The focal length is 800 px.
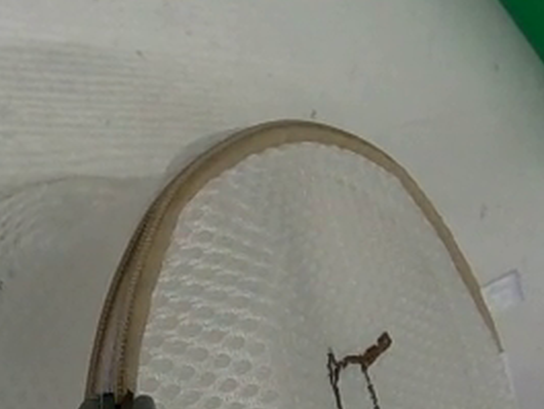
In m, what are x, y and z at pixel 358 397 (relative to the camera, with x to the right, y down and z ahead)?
(0.021, 0.048, 0.198)

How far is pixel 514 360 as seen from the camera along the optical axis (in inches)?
15.40

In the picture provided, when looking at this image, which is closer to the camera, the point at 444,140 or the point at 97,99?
the point at 97,99

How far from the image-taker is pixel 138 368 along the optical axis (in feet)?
0.51

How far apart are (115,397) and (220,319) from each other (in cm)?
4.3

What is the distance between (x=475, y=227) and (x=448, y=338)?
157mm

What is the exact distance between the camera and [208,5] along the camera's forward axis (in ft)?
1.01

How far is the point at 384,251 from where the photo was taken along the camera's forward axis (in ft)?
0.71

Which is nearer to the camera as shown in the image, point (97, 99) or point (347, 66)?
point (97, 99)

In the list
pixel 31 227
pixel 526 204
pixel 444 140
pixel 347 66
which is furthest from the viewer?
pixel 526 204

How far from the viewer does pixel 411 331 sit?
21.7cm

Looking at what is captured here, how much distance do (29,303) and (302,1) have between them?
0.542ft

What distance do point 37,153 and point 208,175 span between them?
115 mm

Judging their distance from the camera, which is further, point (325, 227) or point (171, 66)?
point (171, 66)

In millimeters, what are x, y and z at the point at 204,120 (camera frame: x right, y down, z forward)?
(-26, -31, 306)

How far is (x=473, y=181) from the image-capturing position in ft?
1.23

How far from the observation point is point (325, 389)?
7.49 inches

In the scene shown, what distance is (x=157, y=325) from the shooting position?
16.4 centimetres

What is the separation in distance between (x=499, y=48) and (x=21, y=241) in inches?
9.47

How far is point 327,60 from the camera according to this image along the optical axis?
33.4cm

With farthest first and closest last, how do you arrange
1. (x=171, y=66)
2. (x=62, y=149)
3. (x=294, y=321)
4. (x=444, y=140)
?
(x=444, y=140) → (x=171, y=66) → (x=62, y=149) → (x=294, y=321)

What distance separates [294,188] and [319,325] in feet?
0.11

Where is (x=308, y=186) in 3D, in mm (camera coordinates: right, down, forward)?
(9, -4, 201)
